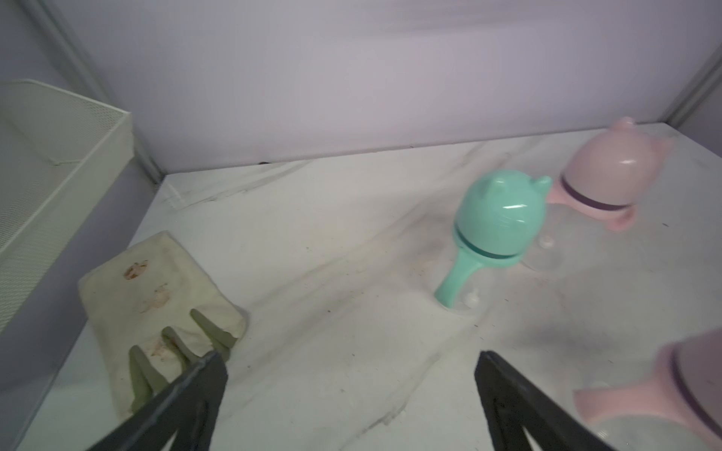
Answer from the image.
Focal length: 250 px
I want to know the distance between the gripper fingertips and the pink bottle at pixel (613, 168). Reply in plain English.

11.7 inches.

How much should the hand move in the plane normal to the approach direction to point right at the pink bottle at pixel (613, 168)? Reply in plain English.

It's 9.5 inches right and 0.9 inches up.

